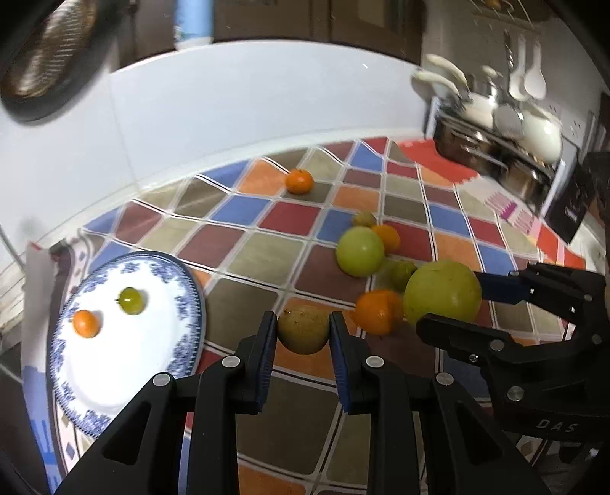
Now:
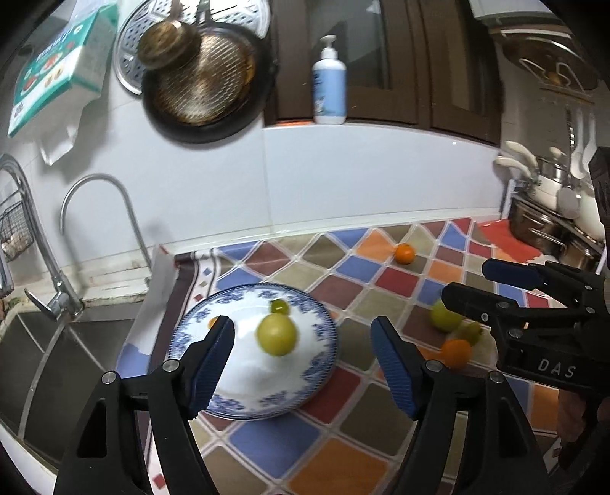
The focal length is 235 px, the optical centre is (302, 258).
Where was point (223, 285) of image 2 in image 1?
[94, 267]
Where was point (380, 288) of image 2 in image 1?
[267, 230]
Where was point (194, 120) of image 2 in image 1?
[36, 92]
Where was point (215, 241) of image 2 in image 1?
[85, 218]
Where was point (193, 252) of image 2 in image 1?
[64, 239]
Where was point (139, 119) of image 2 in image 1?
out of view
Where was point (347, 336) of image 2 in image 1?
[218, 304]
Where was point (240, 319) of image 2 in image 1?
[104, 307]
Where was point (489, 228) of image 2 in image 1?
[411, 148]
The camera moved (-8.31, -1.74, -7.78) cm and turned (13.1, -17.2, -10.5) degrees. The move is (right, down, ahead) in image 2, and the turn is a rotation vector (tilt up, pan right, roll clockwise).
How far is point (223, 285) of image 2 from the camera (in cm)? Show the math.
Match in image 1: (94, 267)
Lens distortion: too large to triangulate
Estimated depth ≈ 39.6 cm
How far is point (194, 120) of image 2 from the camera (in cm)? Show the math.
Match in image 1: (36, 92)
Lens distortion: too large to triangulate
Estimated depth ≈ 28.8 cm
